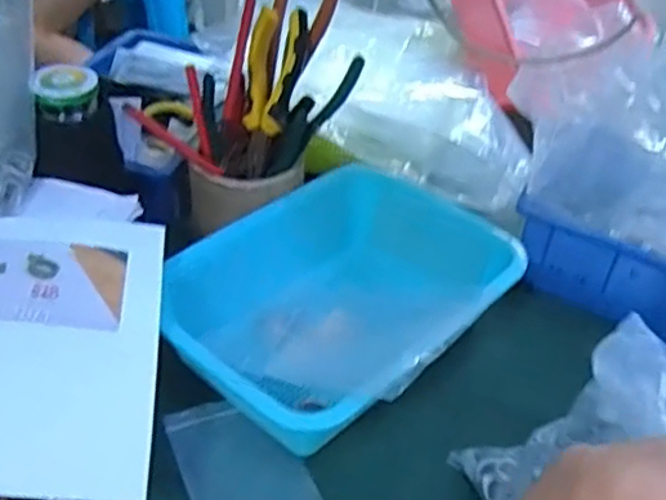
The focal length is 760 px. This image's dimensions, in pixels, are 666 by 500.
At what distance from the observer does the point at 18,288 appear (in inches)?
19.13

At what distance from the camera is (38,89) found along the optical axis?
21.82 inches

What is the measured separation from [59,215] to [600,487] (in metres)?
0.411

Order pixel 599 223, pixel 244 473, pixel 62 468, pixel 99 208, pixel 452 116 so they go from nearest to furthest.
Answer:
pixel 62 468 → pixel 244 473 → pixel 99 208 → pixel 599 223 → pixel 452 116

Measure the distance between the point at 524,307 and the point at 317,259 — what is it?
0.180 meters

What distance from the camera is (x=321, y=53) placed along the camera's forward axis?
2.569ft

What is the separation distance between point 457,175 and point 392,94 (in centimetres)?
12.0

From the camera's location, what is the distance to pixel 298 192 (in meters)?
0.652

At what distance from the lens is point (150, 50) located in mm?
772

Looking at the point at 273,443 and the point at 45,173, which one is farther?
the point at 45,173

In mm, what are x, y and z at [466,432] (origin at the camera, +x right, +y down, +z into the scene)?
(96, 130, 533)

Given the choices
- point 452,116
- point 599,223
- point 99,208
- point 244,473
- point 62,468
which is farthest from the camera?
point 452,116

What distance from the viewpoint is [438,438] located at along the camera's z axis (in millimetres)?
528

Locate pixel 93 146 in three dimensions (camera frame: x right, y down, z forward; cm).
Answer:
(-18.6, -8.0, 59.7)

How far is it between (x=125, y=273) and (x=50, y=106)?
14.5 cm

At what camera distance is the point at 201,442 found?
515mm

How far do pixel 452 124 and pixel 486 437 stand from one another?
32.0 centimetres

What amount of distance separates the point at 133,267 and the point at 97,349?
2.64 inches

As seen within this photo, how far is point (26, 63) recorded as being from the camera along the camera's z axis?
21.44 inches

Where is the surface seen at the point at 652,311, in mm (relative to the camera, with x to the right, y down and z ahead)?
(260, 50, 615)

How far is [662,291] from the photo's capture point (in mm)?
605

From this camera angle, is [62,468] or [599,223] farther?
[599,223]

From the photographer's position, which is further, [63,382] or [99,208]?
[99,208]
